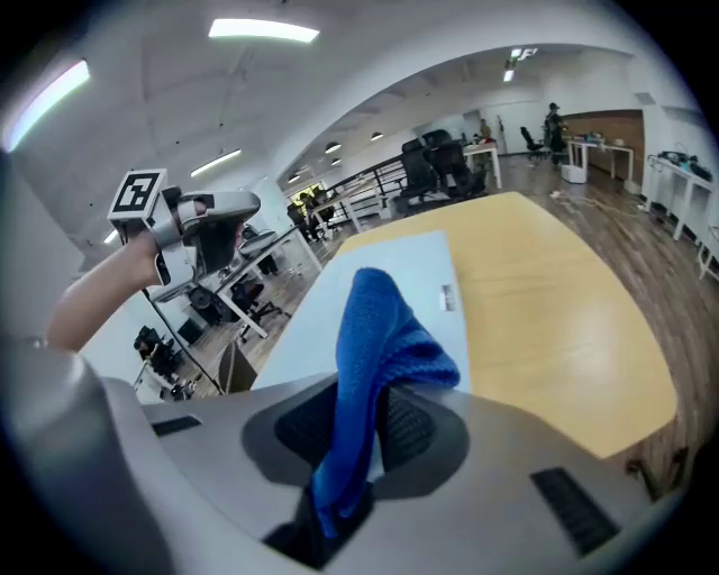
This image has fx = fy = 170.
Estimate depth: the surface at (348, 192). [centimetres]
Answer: Looks like 266.2 centimetres.
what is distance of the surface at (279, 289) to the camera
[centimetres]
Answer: Roughly 284.2 centimetres from the viewpoint.
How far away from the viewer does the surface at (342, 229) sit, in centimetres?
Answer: That's 402.2 centimetres.
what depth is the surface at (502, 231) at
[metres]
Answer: Close to 0.284 metres.
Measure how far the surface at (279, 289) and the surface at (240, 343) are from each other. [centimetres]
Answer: Best guess: 115.9 centimetres.
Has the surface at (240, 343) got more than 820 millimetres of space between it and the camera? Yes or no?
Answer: yes
